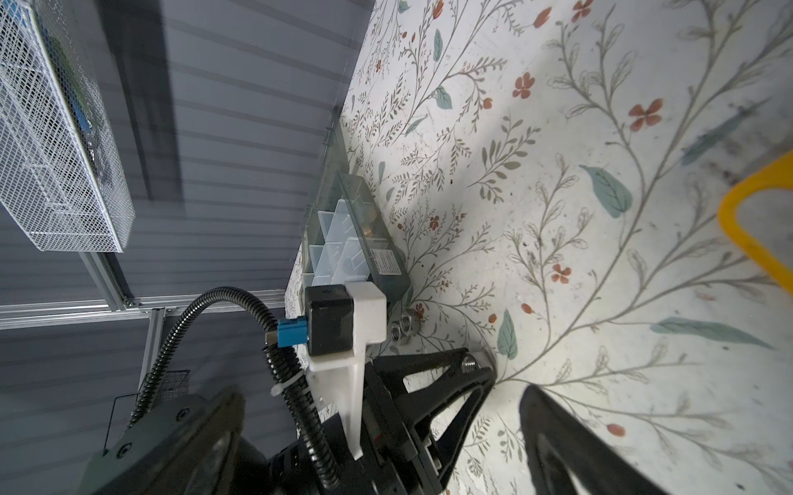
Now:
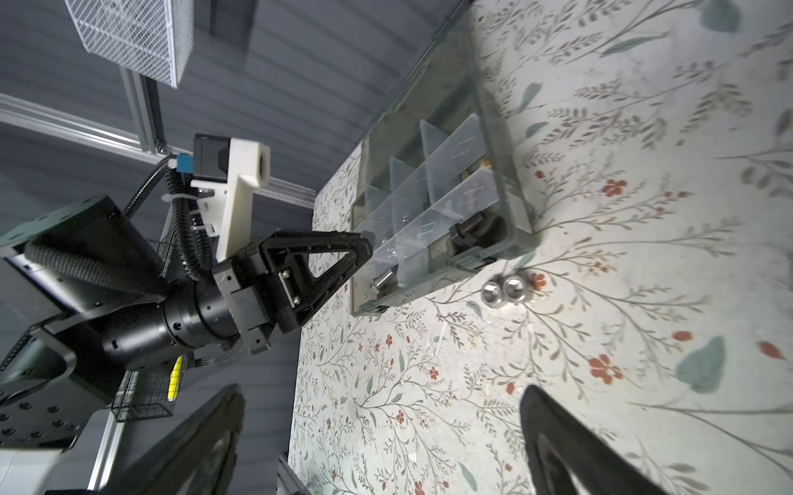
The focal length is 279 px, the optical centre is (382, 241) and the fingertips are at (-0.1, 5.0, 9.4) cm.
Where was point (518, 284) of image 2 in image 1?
[408, 318]
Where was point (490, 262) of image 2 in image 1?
[392, 306]
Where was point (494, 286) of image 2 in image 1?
[397, 326]
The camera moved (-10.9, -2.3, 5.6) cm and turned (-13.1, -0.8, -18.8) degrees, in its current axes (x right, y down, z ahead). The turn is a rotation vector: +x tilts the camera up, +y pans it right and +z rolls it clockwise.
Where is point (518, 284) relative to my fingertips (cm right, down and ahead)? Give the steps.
In image 1: (408, 318)
Lens distortion: small
Corrected for the turn = (408, 318) rotated by (13.1, 0.8, 18.8) degrees = (396, 258)
Parallax in x = 396 - 518 = -122 px
Pixels from centre = 396 - 382 = 14 px
Depth = (focal length * move right - pixels from centre * move ahead) / parallax = (279 * (-10.9) - 14 * 5.6) / (-122) = (-3041.1 - 78.4) / (-122) = -3119.5 / (-122) = 25.6 cm
Right of the camera: about 12.5 cm
Down from the camera: about 3.7 cm
Offset = (right, down, depth) - fingertips = (12.5, 3.7, 25.6) - (-0.1, 5.0, 9.4) = (12.6, -1.3, 16.2) cm
Would closing now pinch that exact spot? no
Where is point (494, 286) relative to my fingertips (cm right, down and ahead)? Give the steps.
In image 1: (397, 326)
Lens distortion: small
Corrected for the turn = (397, 326) rotated by (13.1, 0.8, 18.8) degrees = (383, 262)
Parallax in x = 383 - 494 = -111 px
Pixels from centre = 383 - 382 = 1 px
Depth = (focal length * move right - pixels from centre * move ahead) / parallax = (279 * (-10.9) - 1 * 5.6) / (-111) = (-3041.1 - 5.6) / (-111) = -3046.7 / (-111) = 27.4 cm
Right of the camera: about 11.1 cm
Down from the camera: about 4.2 cm
Offset = (right, down, depth) - fingertips = (11.1, 4.2, 27.4) - (-0.1, 5.0, 9.4) = (11.2, -0.8, 18.0) cm
Would closing now pinch that exact spot? no
